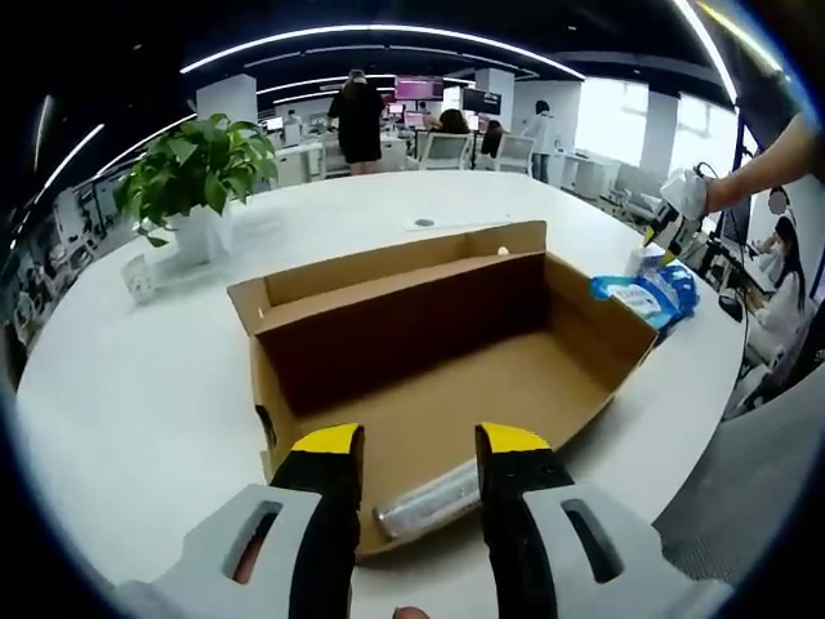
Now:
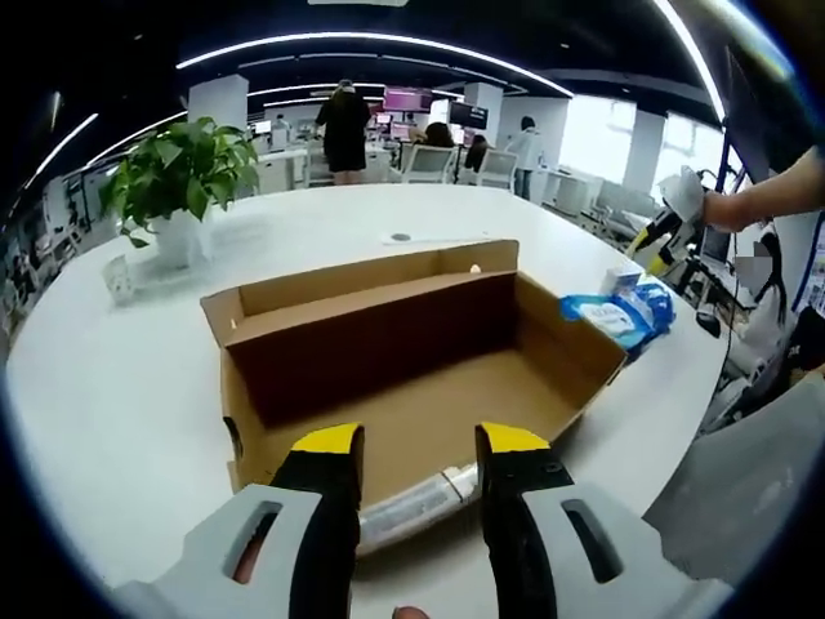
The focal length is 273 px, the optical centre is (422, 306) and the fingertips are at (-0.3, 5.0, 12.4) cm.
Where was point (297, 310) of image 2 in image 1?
[324, 297]
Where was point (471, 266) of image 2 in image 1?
[498, 248]
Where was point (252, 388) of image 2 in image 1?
[281, 376]
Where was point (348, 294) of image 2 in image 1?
[376, 280]
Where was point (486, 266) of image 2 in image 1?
[514, 247]
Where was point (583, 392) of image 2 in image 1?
[614, 374]
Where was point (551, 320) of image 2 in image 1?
[581, 300]
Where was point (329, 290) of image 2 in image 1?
[356, 277]
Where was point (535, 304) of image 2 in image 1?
[565, 285]
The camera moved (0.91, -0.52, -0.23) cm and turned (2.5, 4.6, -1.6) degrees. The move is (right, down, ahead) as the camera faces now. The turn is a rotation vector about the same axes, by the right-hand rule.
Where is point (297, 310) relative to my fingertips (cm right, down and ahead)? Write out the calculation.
In image 1: (324, 297)
Lens distortion: small
With the camera's turn undone = (324, 297) rotated by (-2.5, -4.6, 1.6) degrees = (299, 306)
Parallax in y = 306 - 310 = -4 px, too small to triangulate
Estimated depth ≈ 29.7 cm
Right of the camera ≈ -14.7 cm
Down from the camera ≈ 0.4 cm
Offset = (right, down, depth) - fingertips = (-14.7, 0.4, 29.7) - (-0.3, 5.0, 12.4) = (-14.4, -4.6, 17.3) cm
Is that point where the fingertips would close? no
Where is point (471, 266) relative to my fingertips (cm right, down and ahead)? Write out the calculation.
In image 1: (498, 248)
Lens distortion: small
With the camera's turn undone = (498, 248) rotated by (-2.5, -4.6, 1.6) degrees = (476, 263)
Parallax in x = 476 - 471 = 5 px, too small to triangulate
Estimated depth ≈ 36.3 cm
Right of the camera ≈ 6.6 cm
Down from the camera ≈ -5.5 cm
Offset = (right, down, depth) - fingertips = (6.6, -5.5, 36.3) - (-0.3, 5.0, 12.4) = (6.9, -10.5, 23.9) cm
Is that point where the fingertips would close? no
